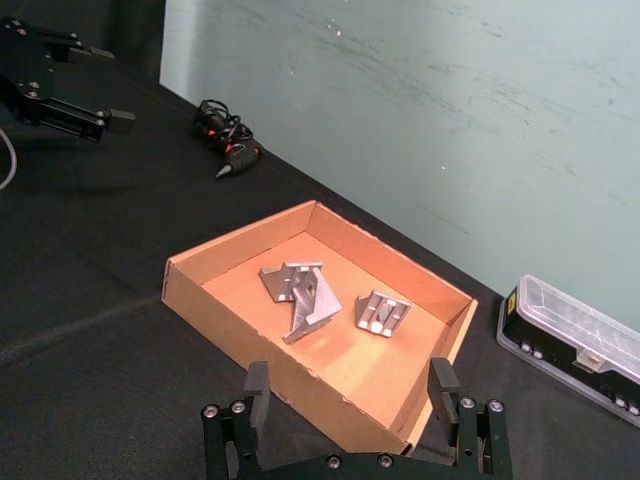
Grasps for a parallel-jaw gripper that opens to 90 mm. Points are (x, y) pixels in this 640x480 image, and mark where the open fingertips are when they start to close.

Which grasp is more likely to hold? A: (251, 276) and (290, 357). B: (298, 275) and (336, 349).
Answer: B

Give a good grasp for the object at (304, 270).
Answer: [[280, 325], [343, 329]]

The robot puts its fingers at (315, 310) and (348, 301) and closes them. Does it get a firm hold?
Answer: No

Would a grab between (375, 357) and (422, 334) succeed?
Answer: No

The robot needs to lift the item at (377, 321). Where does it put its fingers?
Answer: [[350, 311], [402, 326]]

